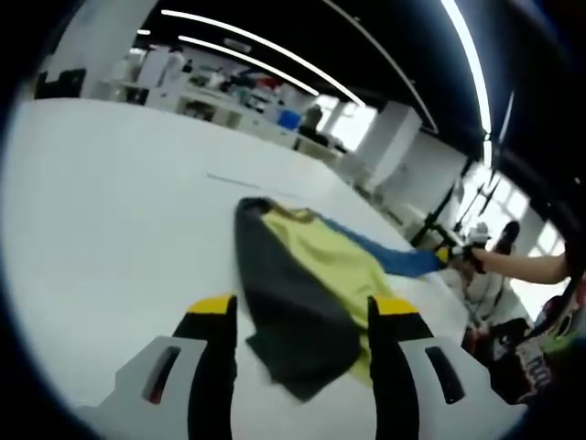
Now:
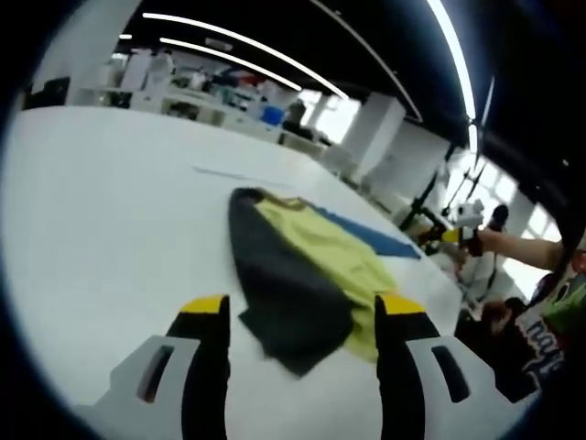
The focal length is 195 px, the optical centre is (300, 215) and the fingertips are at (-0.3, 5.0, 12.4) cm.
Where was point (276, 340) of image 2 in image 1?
[281, 363]
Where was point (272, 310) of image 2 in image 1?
[278, 331]
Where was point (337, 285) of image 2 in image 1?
[344, 308]
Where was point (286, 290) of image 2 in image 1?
[292, 312]
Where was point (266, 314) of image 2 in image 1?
[272, 335]
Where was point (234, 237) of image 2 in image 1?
[240, 251]
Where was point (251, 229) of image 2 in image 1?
[256, 243]
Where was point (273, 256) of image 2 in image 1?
[278, 272]
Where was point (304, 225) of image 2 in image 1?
[310, 240]
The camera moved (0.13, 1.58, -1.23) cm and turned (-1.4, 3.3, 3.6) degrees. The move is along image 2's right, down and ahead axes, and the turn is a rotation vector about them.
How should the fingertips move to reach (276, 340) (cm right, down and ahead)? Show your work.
Match in image 1: (281, 363)
Lens distortion: too large to triangulate
Depth by eye ≈ 15.8 cm
Right of the camera ≈ -2.3 cm
Down from the camera ≈ 12.0 cm
From the fingertips = (right, down, depth) − fingertips = (-2.3, 12.0, 15.8) − (-0.3, 5.0, 12.4) = (-2.0, 7.0, 3.4) cm
Between the fingers? no
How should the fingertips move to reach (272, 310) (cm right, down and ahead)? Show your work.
Match in image 1: (278, 331)
Lens distortion: too large to triangulate
Depth by eye ≈ 18.2 cm
Right of the camera ≈ -2.9 cm
Down from the camera ≈ 9.7 cm
From the fingertips = (right, down, depth) − fingertips = (-2.9, 9.7, 18.2) − (-0.3, 5.0, 12.4) = (-2.6, 4.7, 5.8) cm
Between the fingers? no
